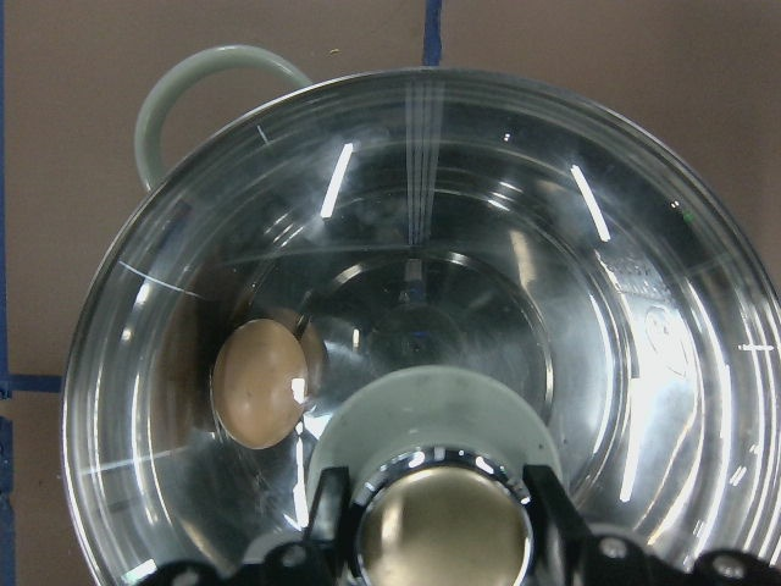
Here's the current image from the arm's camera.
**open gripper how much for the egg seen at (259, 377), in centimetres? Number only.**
4.2

